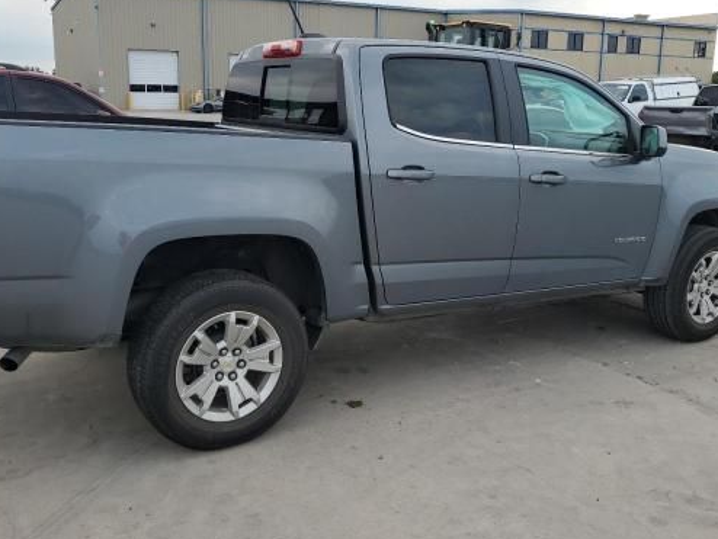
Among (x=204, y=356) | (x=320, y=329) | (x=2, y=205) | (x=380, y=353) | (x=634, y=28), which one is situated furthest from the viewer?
(x=634, y=28)

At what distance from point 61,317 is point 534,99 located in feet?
9.29

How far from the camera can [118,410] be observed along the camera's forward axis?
3909mm

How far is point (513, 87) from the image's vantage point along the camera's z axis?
4260 millimetres

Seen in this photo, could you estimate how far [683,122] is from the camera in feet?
45.0

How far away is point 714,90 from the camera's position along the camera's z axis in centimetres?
1621

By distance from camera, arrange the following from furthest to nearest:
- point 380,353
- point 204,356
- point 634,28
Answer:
point 634,28 → point 380,353 → point 204,356

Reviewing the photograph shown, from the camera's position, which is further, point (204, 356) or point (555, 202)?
point (555, 202)

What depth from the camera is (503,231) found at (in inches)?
164

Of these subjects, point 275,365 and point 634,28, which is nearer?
point 275,365

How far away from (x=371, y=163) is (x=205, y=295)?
1.04 meters

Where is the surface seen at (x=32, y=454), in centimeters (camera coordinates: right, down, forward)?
(-150, 85, 343)

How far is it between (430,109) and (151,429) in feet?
7.10

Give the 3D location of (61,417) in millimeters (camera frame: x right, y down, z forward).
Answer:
(-1512, 754, 3807)

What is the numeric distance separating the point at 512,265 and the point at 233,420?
5.90 feet

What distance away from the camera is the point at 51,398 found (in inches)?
158

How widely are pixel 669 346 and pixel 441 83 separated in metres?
2.47

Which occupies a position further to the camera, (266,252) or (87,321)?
(266,252)

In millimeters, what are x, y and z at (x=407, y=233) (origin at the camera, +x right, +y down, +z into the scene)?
(244, -183, 3834)

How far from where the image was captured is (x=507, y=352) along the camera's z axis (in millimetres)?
4933

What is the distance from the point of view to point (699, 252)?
16.5 ft

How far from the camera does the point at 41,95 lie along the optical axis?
8.42 m

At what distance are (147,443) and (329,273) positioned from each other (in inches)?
46.4
